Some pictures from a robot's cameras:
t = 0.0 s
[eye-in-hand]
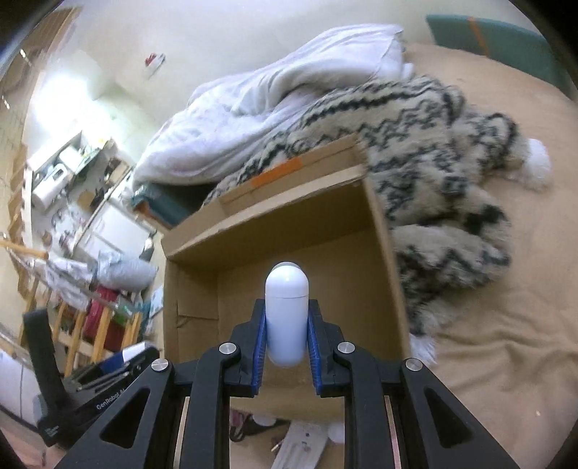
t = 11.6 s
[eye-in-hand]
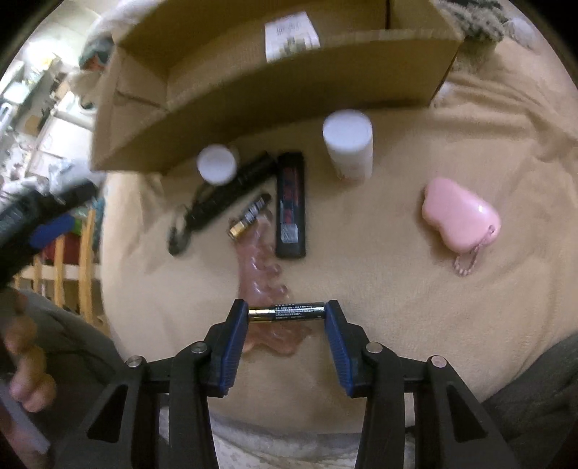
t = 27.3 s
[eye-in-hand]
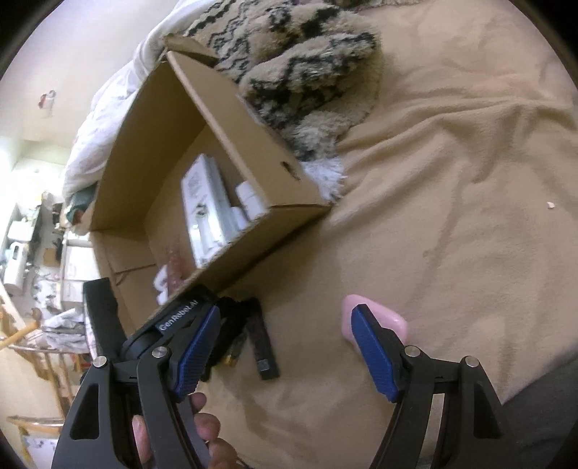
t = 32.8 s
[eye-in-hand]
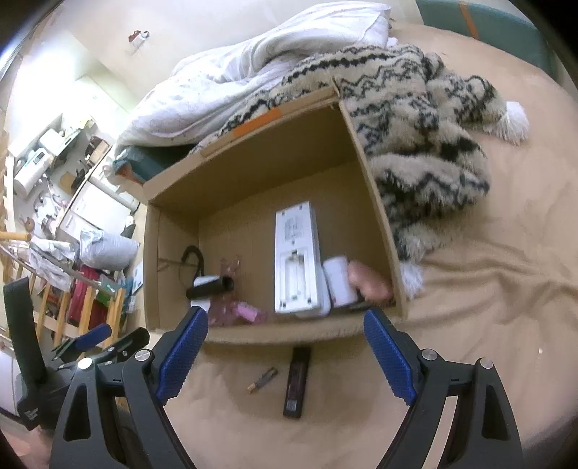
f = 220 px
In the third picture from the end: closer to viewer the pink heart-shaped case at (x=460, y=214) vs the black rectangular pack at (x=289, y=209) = pink heart-shaped case
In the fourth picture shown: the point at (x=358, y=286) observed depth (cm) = 19.8
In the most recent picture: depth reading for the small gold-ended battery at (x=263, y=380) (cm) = 22.1
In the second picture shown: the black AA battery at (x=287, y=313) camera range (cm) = 11.8
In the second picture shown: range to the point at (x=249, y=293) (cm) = 15.1
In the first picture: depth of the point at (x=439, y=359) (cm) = 16.7
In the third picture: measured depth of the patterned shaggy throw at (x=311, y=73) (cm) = 12.7
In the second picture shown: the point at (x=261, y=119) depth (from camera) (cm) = 14.2
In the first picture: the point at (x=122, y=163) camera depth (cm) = 227.9
